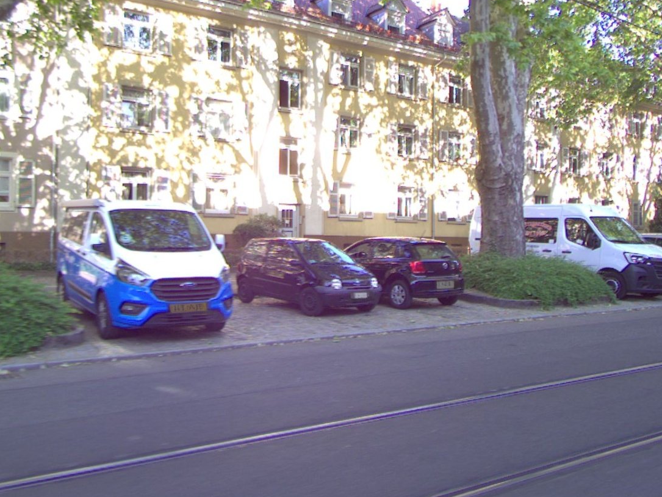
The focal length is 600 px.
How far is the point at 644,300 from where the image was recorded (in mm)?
15408

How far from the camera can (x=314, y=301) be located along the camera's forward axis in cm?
1150

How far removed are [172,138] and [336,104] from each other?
8.28 metres

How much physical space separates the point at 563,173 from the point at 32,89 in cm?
3021

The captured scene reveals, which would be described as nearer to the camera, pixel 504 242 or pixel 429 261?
pixel 429 261

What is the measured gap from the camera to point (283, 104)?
25703 mm

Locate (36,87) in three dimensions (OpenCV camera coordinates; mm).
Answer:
(-10079, -5286, 19517)

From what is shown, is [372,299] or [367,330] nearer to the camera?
[367,330]

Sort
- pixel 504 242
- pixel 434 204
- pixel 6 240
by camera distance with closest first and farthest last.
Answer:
pixel 504 242, pixel 6 240, pixel 434 204

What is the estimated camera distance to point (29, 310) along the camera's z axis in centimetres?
753

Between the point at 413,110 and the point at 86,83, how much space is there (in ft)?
52.8

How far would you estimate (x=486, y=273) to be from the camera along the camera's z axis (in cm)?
1464

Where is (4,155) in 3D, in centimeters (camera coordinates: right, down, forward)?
(-1105, -299, 1925)

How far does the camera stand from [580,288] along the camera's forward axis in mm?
14757

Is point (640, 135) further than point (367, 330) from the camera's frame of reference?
Yes

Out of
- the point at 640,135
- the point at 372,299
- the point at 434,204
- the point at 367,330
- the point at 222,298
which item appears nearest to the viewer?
the point at 222,298

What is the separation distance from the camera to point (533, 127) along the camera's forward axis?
35.7 meters

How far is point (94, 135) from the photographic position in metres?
21.0

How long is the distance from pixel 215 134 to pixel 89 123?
5019mm

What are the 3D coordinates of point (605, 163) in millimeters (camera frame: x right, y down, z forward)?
(17585, -5337, 40775)

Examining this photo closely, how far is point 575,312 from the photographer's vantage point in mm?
12667

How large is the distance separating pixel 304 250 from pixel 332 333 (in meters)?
3.83

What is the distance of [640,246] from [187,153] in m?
15.6
